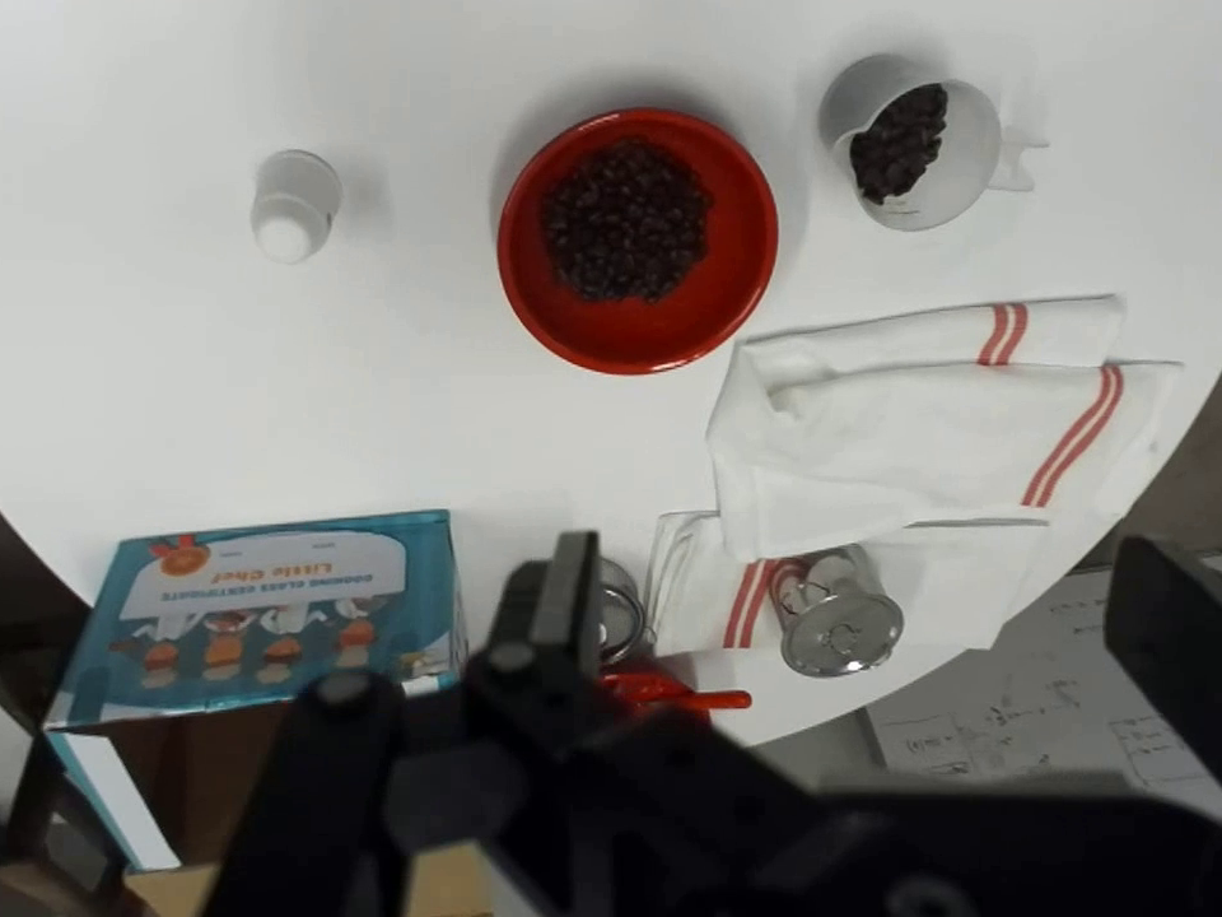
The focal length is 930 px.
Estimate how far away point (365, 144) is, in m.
0.52
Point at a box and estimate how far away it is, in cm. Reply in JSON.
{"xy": [242, 609], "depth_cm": 61.8}
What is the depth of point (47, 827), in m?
1.13
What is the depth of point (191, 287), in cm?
55.7
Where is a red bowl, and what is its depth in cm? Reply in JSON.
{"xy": [632, 335], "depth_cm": 59.2}
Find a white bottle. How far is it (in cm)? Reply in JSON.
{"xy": [298, 186], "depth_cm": 49.7}
